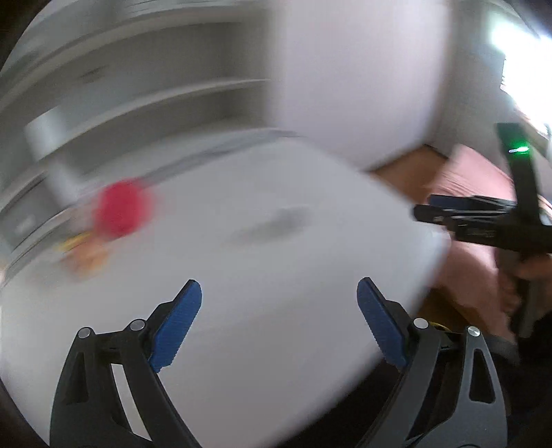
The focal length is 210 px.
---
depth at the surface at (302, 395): 5 inches
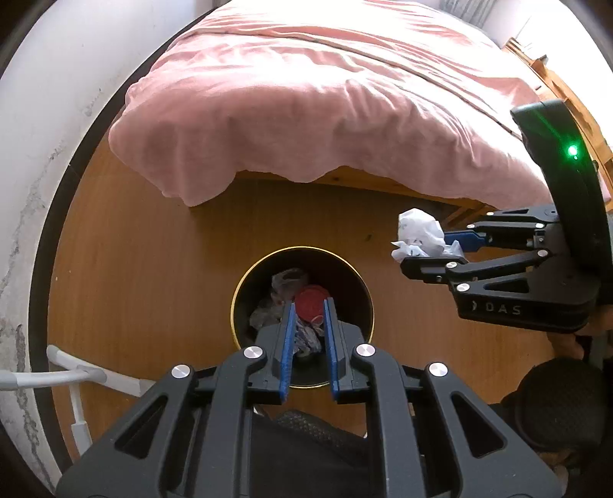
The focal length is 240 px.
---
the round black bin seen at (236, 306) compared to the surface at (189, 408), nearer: the surface at (189, 408)
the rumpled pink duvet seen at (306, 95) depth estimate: 11 inches
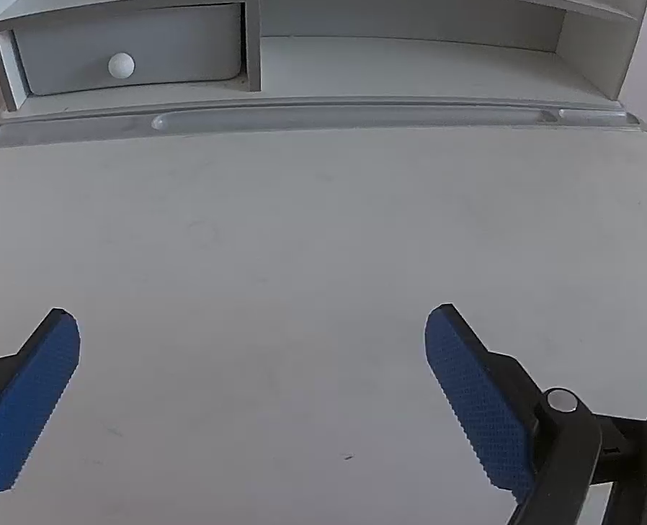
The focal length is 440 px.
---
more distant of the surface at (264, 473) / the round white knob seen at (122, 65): the round white knob seen at (122, 65)
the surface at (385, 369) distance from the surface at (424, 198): 6 inches
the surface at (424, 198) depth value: 13 inches
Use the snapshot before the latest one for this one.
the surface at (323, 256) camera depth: 17 inches
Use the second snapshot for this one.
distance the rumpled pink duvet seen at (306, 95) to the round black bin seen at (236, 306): 13 inches
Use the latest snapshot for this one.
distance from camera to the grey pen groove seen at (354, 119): 15 inches
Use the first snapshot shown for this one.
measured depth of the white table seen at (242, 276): 8 inches
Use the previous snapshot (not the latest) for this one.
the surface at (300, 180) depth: 18 inches
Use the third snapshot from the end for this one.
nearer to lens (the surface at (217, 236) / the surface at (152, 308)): the surface at (152, 308)
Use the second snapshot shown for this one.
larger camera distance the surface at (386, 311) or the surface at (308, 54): the surface at (386, 311)
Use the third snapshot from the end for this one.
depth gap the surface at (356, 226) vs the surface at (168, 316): 8 inches
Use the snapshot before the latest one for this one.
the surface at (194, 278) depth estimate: 23 inches
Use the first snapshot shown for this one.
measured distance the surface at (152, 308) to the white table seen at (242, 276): 4 inches
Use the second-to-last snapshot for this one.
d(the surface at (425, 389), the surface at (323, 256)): 15 inches
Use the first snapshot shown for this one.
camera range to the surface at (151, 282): 8 inches
